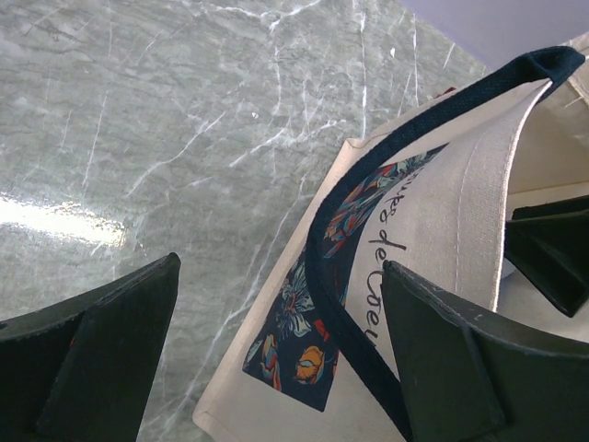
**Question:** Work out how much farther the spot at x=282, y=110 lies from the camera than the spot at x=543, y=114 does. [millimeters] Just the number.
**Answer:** 132

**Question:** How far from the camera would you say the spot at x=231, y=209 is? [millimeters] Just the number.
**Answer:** 362

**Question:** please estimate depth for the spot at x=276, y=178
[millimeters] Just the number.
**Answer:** 392

